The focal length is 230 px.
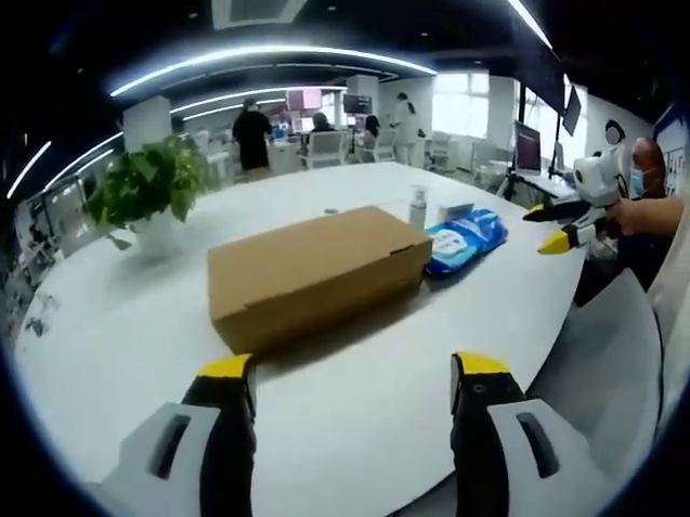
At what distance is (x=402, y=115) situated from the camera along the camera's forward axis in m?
3.03

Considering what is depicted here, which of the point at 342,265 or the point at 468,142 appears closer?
the point at 342,265

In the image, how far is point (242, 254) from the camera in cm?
29.0

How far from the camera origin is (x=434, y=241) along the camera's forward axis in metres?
0.40

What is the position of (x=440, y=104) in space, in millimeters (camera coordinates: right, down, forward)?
(2276, -3741, 4283)

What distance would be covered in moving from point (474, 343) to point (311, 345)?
21.7 cm

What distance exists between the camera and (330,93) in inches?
195.77

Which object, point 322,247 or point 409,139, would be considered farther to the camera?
point 409,139

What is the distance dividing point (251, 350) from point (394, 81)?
7.10 m

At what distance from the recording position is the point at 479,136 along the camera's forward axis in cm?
387.7

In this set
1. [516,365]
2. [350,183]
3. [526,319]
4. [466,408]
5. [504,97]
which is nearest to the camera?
[466,408]

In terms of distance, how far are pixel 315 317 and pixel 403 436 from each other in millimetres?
168

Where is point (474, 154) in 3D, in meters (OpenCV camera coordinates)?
(2.688, -2.170, 3.852)

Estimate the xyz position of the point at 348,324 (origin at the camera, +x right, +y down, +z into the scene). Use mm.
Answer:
(4, 89, 302)

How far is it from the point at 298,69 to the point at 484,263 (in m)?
6.07

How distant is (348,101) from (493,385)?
3994 millimetres

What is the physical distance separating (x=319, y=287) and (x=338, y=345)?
8.7cm

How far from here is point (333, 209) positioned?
0.65m

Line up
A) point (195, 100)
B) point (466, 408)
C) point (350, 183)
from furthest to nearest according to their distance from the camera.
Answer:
1. point (195, 100)
2. point (350, 183)
3. point (466, 408)

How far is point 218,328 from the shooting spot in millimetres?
200

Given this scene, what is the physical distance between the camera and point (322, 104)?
2.97 m

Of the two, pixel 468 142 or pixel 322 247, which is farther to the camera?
pixel 468 142

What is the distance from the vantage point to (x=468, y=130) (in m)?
4.02
